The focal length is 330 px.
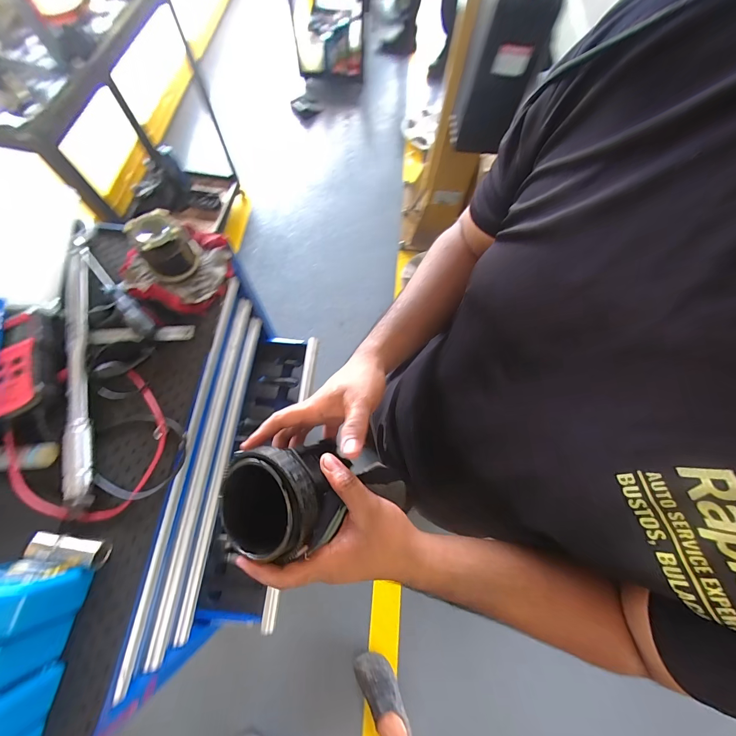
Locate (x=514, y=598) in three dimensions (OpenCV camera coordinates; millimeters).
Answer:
(132, 208, 293)

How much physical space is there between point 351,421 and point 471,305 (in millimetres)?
156

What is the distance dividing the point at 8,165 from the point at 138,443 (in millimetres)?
1016

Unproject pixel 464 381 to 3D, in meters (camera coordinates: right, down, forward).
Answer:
(0.095, 0.013, 0.319)

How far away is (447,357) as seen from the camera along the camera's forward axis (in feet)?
1.14

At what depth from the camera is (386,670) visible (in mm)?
1119

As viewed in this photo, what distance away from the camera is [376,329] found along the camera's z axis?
0.38m

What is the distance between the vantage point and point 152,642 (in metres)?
0.48

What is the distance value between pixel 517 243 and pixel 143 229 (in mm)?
490

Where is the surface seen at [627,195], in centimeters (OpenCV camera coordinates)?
(15.3, -10.2, 19.2)

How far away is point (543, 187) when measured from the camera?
24.0cm

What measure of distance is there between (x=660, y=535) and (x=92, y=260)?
2.355 feet

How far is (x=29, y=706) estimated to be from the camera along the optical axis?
1.045ft

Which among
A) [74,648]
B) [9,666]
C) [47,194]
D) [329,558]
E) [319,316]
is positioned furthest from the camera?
[319,316]

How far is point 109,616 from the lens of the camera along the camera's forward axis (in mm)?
374

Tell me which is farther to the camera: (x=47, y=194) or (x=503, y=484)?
(x=47, y=194)

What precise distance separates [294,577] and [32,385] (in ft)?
1.38

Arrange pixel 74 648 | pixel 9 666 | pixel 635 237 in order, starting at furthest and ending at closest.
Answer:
pixel 74 648, pixel 9 666, pixel 635 237

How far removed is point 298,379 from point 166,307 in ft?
1.20

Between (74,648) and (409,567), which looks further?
(74,648)

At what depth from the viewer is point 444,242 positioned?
42.0 cm

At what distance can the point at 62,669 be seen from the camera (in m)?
0.35
